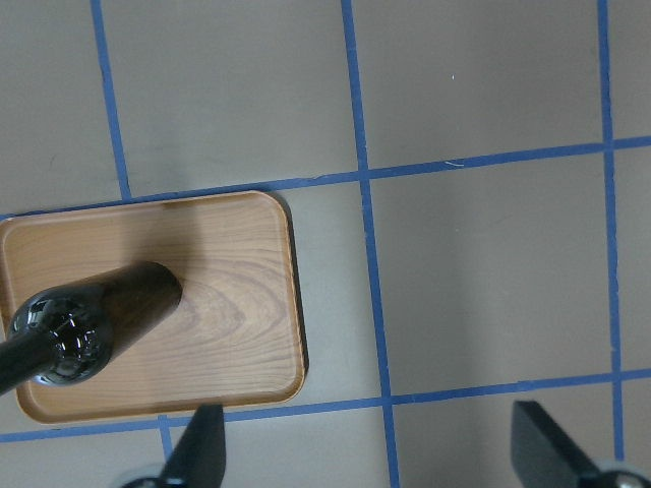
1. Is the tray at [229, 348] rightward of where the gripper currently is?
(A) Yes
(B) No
(B) No
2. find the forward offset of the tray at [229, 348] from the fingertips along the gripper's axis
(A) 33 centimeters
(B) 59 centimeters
(A) 33 centimeters
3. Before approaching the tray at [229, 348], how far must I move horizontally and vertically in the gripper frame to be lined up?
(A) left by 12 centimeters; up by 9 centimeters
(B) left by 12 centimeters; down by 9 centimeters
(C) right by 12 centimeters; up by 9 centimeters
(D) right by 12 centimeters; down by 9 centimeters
(B) left by 12 centimeters; down by 9 centimeters
